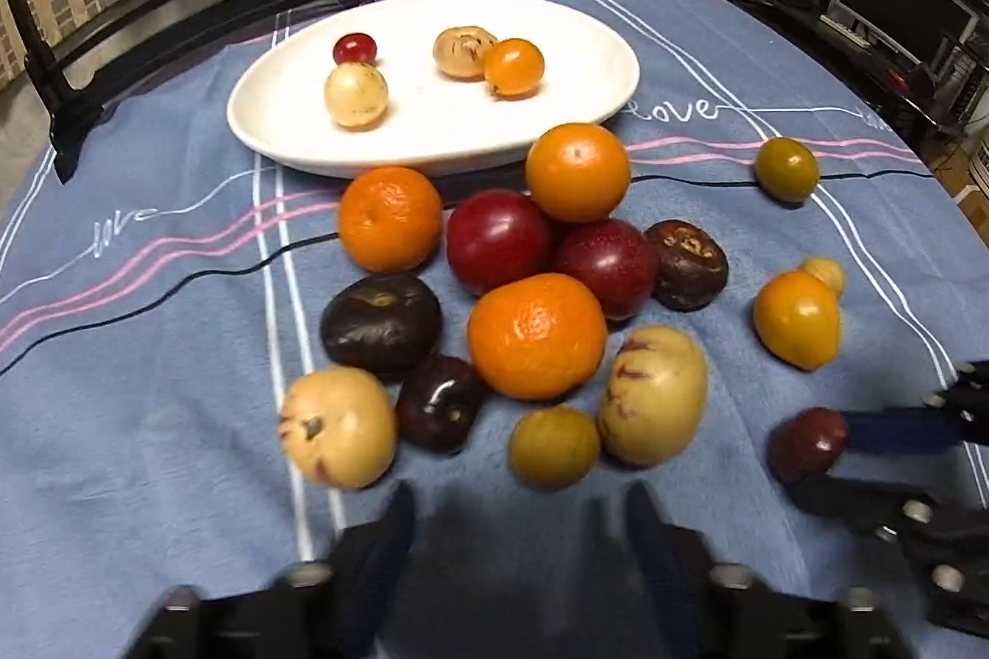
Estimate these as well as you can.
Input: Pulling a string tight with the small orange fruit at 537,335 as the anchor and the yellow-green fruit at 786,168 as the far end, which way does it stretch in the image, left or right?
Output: Right
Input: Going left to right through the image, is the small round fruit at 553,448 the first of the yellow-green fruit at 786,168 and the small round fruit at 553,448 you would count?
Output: Yes
